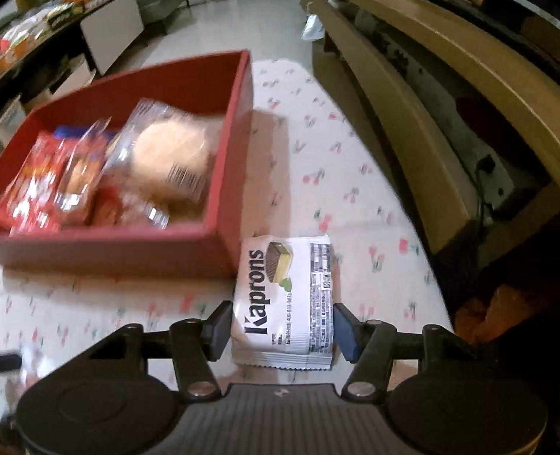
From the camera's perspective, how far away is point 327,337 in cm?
12.5

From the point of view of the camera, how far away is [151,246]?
123mm

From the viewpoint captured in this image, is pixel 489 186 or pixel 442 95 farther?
pixel 442 95

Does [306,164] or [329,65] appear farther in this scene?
[329,65]

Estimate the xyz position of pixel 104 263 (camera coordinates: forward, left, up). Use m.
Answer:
(0.148, 0.113, -0.021)

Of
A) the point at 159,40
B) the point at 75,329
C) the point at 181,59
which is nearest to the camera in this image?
the point at 75,329

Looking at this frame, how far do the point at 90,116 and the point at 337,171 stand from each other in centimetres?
26.5

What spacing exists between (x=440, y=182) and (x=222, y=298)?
0.172 metres

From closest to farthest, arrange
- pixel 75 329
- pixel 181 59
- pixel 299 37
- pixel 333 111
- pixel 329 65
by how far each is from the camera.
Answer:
pixel 75 329 → pixel 181 59 → pixel 333 111 → pixel 329 65 → pixel 299 37

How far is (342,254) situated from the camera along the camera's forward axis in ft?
0.591

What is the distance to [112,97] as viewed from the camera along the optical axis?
0.703 feet

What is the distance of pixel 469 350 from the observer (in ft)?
0.210

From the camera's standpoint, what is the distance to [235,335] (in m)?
0.125

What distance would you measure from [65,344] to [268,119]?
0.884 ft

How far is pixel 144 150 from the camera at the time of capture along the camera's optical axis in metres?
0.157

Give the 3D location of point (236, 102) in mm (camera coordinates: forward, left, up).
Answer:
(159, 27, 80)

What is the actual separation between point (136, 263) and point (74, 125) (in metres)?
0.227

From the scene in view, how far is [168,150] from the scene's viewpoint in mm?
164

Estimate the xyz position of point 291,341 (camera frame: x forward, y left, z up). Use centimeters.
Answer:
(12.4, -0.6, -5.5)

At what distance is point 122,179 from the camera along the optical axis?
16.3cm

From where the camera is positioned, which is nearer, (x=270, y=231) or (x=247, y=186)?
(x=270, y=231)

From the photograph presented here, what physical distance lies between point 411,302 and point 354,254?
5.2 centimetres

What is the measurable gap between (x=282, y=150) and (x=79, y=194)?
0.166 metres
